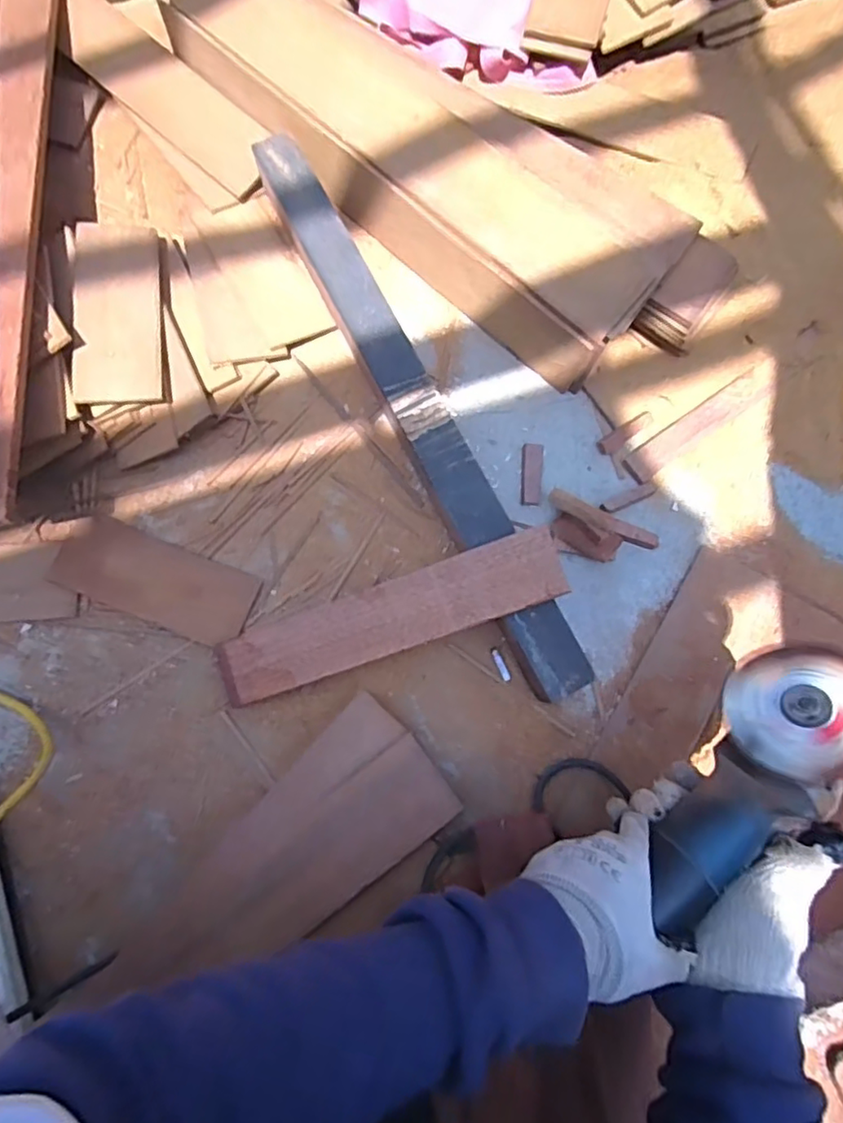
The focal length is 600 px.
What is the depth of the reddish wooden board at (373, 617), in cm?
55.0
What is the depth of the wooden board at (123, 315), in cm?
60.2
